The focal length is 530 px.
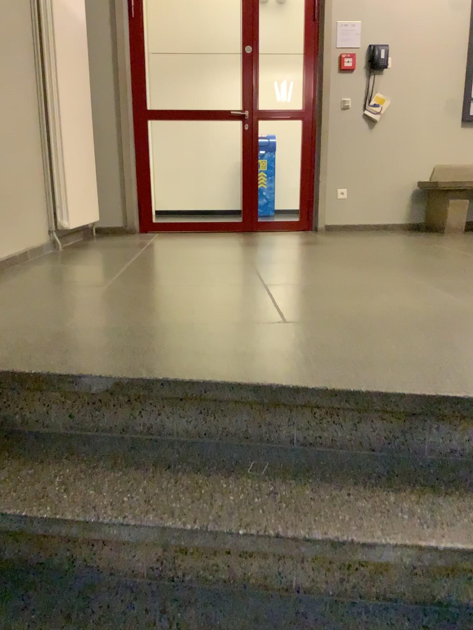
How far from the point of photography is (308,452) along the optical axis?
4.13 feet

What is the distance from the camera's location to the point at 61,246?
3738 mm

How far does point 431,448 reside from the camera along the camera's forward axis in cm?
124

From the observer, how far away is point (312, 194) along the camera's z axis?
16.1 feet

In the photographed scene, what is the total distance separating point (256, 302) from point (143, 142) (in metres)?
3.32

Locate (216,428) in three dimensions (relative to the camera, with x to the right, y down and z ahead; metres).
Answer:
(-0.05, 0.30, 1.31)

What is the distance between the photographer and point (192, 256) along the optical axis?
10.9 ft

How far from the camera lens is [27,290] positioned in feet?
7.64

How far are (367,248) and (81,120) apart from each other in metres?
2.45

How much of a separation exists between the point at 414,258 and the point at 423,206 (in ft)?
5.76

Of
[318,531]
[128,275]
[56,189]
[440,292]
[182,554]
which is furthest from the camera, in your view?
[56,189]

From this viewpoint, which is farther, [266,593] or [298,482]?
[298,482]

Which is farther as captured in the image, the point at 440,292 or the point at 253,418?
the point at 440,292

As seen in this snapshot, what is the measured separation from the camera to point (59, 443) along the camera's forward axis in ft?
4.30

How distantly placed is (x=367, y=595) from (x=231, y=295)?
1322mm

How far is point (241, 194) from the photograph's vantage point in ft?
16.4

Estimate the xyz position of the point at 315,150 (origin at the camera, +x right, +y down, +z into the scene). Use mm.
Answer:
(737, -1460, 4852)

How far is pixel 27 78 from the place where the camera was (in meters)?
3.19

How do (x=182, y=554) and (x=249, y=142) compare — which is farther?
(x=249, y=142)

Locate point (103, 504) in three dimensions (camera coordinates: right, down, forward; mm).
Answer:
(-268, 399, 1065)

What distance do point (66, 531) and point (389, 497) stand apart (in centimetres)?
66

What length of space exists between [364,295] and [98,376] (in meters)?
1.23

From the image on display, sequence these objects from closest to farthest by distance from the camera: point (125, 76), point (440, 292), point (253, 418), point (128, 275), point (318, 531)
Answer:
point (318, 531), point (253, 418), point (440, 292), point (128, 275), point (125, 76)
